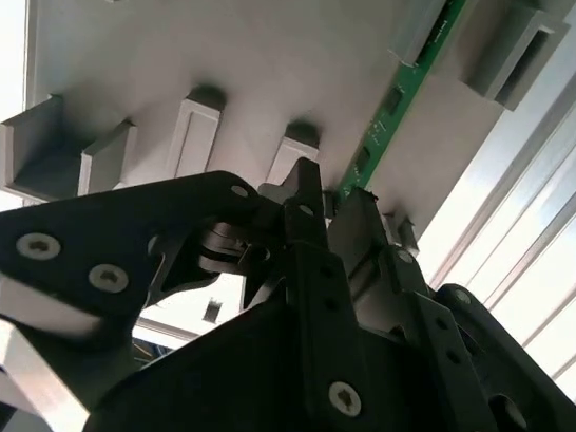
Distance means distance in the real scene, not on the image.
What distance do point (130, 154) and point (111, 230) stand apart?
0.140 meters

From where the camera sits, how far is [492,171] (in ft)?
0.689

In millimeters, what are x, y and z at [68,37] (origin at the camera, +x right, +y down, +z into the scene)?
(-97, -79, 186)

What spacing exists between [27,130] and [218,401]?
6.60 inches

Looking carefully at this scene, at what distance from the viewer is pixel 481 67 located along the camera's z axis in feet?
0.566

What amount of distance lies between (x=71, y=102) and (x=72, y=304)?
16.7 cm

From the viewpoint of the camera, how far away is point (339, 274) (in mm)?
94

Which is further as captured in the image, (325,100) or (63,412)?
(325,100)

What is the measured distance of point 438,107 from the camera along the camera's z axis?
18.9cm

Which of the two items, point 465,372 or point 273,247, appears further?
point 273,247

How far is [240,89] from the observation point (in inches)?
7.53

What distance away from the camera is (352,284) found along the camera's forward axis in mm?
128

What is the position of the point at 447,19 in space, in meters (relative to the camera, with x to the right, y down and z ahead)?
(0.059, -0.072, 0.151)

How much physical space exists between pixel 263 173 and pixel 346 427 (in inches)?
6.35

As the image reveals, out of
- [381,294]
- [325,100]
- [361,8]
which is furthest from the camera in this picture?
[325,100]

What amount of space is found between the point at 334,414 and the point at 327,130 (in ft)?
0.505

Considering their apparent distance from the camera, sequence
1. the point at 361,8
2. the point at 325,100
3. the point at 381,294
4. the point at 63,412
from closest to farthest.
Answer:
the point at 63,412 < the point at 381,294 < the point at 361,8 < the point at 325,100

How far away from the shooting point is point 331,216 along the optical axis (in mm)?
204

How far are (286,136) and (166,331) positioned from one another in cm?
17.3

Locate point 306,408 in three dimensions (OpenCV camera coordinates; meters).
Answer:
(0.003, 0.028, 0.061)

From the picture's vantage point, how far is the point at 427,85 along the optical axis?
184 mm

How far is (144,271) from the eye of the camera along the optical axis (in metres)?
0.077

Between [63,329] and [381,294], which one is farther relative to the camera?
[381,294]
